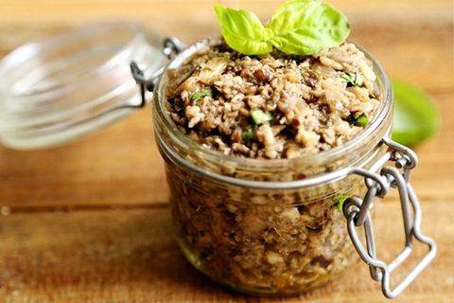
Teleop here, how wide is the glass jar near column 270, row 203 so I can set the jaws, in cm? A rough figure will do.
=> 9 cm
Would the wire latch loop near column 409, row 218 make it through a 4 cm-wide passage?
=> Yes
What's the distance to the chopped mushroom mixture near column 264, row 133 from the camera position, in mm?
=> 309 mm
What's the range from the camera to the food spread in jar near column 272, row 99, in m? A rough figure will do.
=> 0.32 m
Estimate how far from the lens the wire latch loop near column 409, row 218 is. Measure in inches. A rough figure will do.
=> 13 in
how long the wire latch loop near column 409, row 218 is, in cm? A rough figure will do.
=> 6 cm
